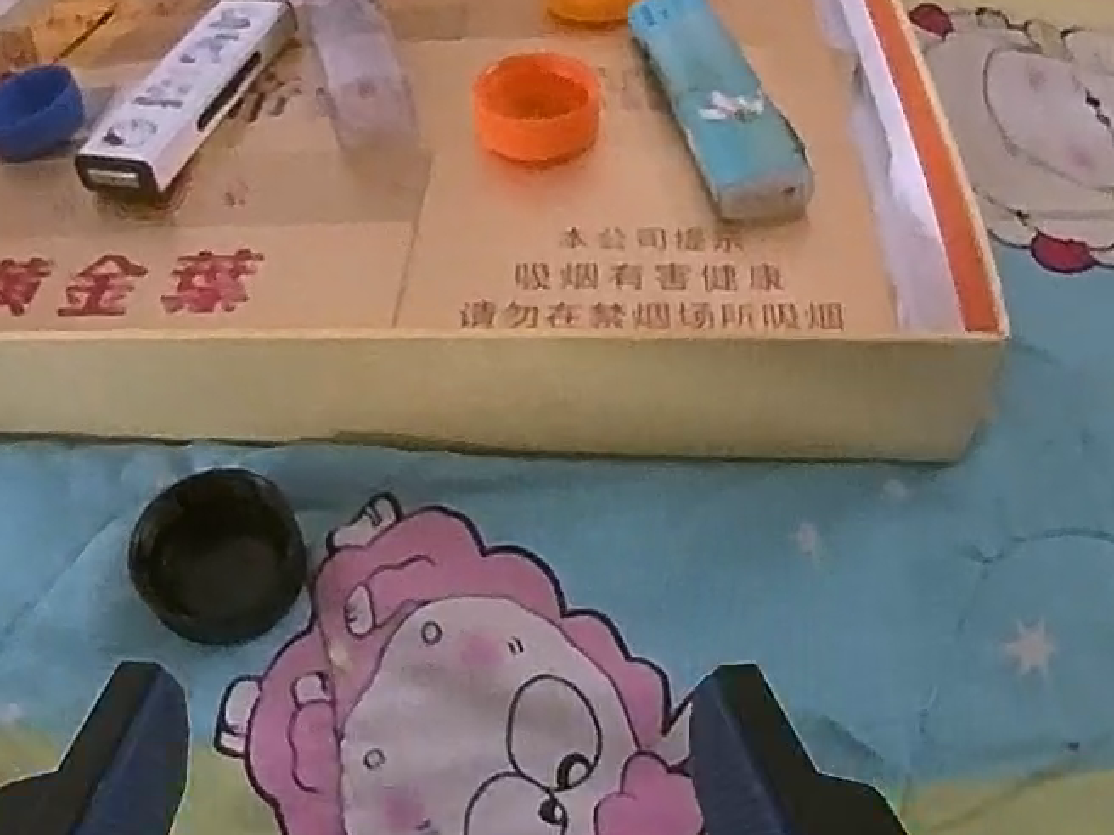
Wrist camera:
Q: Suppose the blue cap at column 36, row 109 and the black cap at column 214, row 554 switched positions. On which side of the blue cap at column 36, row 109 would the black cap at column 214, row 554 then be, right or left?
A: left
Q: If the two objects were actually the same size, which would look smaller in the image, the black cap at column 214, row 554 or the blue cap at column 36, row 109?
A: the blue cap
Q: If you walked around to the far side and faced the camera, would the black cap at column 214, row 554 be on your right or left relative to the blue cap at column 36, row 109?
A: left
Q: Cropping slivers off the image's lower edge, which object is lost sooner, the black cap at column 214, row 554 or the blue cap at column 36, row 109?
A: the black cap
Q: If the arm drove the camera straight at either of the black cap at column 214, row 554 or the blue cap at column 36, row 109 at the same speed, which would leave more time to stop before impact?
A: the blue cap
